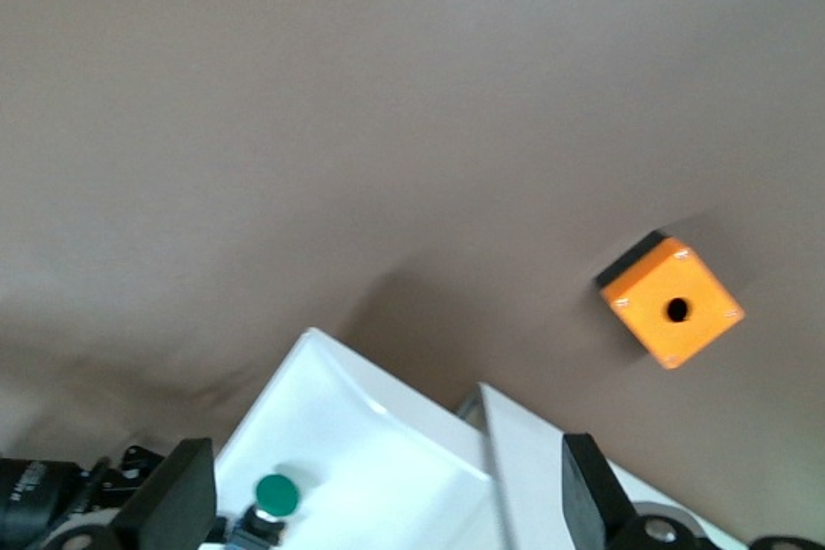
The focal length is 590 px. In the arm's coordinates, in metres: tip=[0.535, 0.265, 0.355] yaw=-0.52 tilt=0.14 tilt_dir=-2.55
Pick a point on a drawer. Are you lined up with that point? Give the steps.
Drawer: pixel (376, 475)
Going straight down, the gripper lands at: (434, 203)
Error right in the picture ≈ -0.049 m
Error up in the picture ≈ -0.220 m
Picture right, in the arm's axes = (cos(yaw), sin(yaw)) = (cos(-0.52), sin(-0.52)) = (0.868, -0.497)
Picture up, in the arm's axes = (-sin(yaw), cos(yaw)) = (0.497, 0.868)
Move = error right × picture right + error up × picture up = -0.049 × (0.868, -0.497) + (-0.220) × (0.497, 0.868) = (-0.152, -0.167) m
New position = tip + move = (0.535, 0.265) + (-0.152, -0.167) = (0.383, 0.098) m
Distance to move = √((-0.152)² + (-0.167)²) = 0.226 m
Lined up (within 0.02 m)? 0.226 ≥ 0.02, so no
